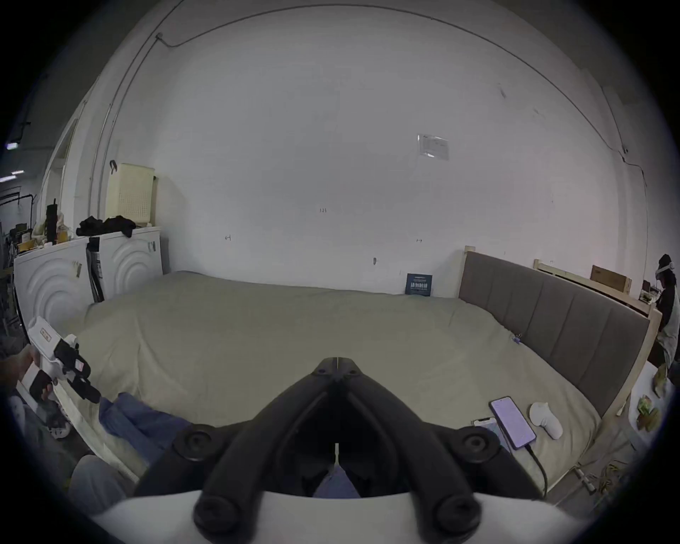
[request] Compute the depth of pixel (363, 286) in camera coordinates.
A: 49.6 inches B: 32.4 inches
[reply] A
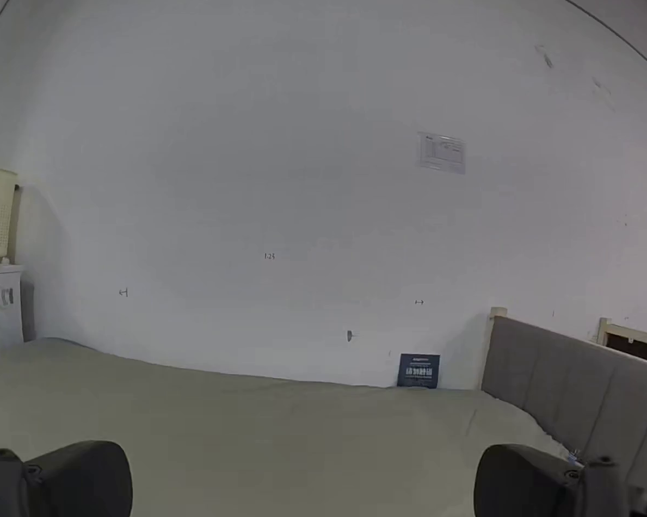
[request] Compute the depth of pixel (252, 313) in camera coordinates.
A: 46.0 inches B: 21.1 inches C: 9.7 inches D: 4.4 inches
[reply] A
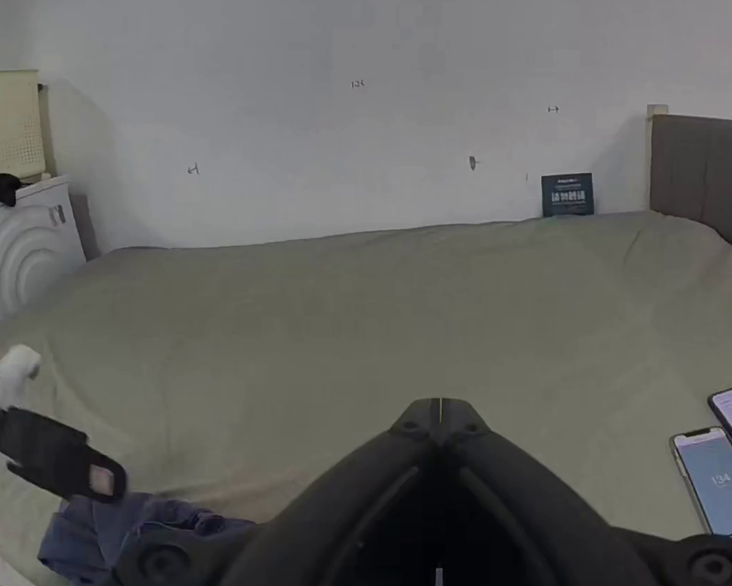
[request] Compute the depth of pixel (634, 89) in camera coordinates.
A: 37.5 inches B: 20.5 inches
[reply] A
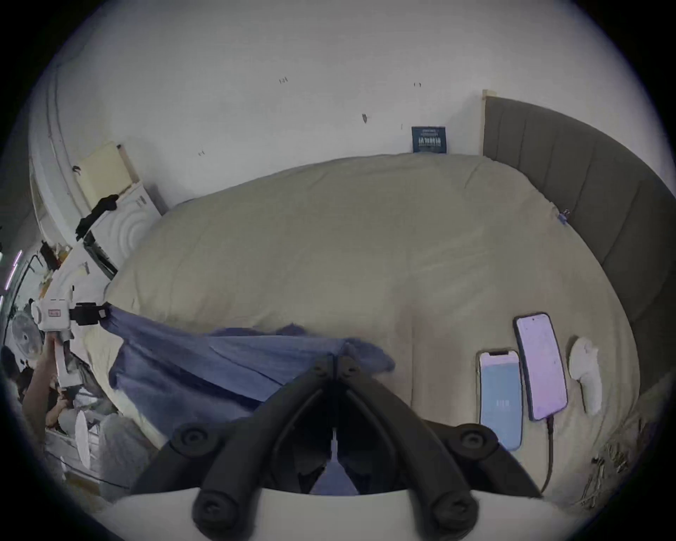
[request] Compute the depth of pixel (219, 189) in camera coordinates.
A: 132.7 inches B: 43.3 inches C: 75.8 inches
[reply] B
